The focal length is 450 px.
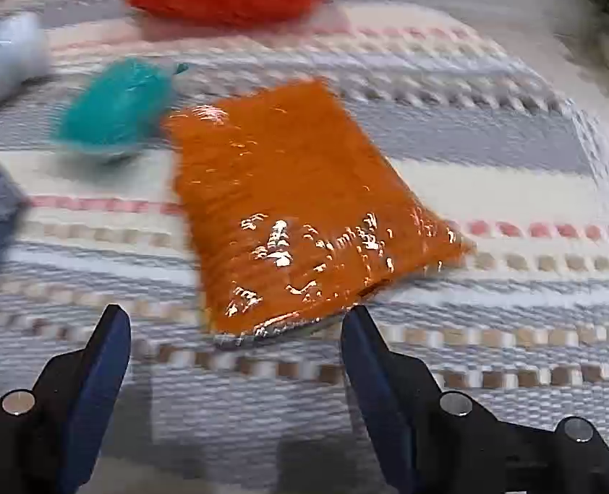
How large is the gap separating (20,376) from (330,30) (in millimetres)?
222

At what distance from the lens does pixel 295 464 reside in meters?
0.117

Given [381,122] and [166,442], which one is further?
[381,122]

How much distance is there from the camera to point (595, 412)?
11.7 centimetres

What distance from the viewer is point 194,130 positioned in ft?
0.541

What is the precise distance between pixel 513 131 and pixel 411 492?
16.1 centimetres

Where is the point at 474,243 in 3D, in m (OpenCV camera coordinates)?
(0.061, -0.001, 0.151)

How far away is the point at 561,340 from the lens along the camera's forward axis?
13.0 centimetres

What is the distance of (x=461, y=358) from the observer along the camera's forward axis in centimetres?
13.0

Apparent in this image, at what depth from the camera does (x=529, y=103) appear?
18.6 centimetres

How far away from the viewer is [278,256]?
0.448 ft

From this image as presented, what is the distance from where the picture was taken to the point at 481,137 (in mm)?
177

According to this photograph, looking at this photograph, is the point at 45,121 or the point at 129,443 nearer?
the point at 129,443

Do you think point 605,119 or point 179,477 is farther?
point 605,119

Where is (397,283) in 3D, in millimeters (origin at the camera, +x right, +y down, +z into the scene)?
(31, 12, 145)

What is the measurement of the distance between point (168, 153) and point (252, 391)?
0.106 metres

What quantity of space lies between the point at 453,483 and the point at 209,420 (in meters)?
0.081

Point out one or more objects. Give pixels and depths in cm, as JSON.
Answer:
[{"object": "orange packet", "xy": [299, 203], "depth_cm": 14.8}]
